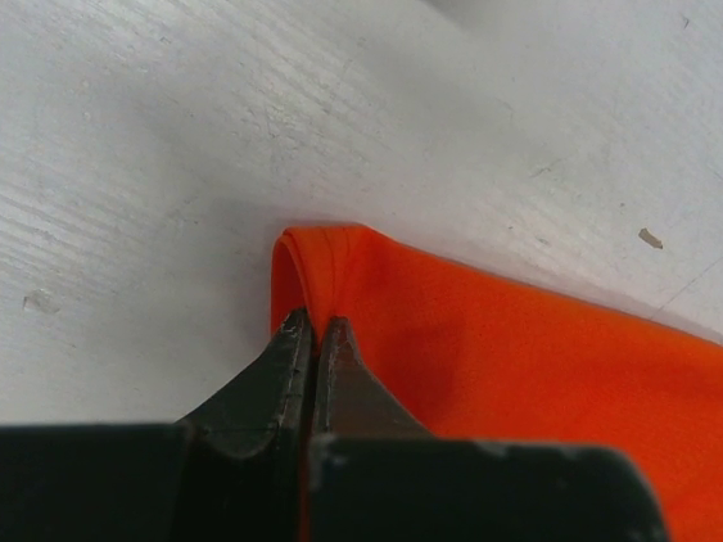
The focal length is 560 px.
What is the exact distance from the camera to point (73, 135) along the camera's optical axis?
137 millimetres

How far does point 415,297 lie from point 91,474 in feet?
0.488

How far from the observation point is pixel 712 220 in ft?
0.659

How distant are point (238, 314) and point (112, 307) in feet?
0.115

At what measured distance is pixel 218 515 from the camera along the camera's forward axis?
1.82 inches

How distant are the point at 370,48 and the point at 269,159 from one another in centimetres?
4.1

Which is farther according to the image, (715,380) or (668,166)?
(715,380)

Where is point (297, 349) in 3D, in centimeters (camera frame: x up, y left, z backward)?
(-1.6, 1.3, -11.2)

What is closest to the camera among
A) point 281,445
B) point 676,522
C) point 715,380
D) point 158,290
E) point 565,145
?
point 281,445

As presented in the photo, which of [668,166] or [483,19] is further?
[668,166]

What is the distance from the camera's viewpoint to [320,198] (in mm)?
159

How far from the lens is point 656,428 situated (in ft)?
0.739

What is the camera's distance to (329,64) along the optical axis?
14.8 centimetres

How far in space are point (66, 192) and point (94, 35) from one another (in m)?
0.040

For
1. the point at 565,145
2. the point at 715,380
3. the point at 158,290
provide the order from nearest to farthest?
the point at 158,290 → the point at 565,145 → the point at 715,380

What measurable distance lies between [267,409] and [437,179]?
0.104 m

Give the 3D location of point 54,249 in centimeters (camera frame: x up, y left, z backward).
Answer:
(0.6, 8.2, -14.4)

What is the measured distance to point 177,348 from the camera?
16.2 cm

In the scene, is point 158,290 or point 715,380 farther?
point 715,380

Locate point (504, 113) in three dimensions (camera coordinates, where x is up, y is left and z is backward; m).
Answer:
(0.047, -0.042, -0.166)

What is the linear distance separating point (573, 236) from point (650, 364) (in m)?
0.064

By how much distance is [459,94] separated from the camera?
161 mm

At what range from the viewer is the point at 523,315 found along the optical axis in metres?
0.188
